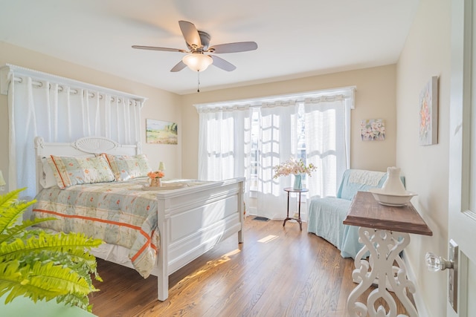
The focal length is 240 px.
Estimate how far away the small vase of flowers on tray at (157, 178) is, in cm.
265.6
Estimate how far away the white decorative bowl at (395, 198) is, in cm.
167.7
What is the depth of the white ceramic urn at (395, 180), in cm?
173.1
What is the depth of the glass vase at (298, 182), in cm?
370.9
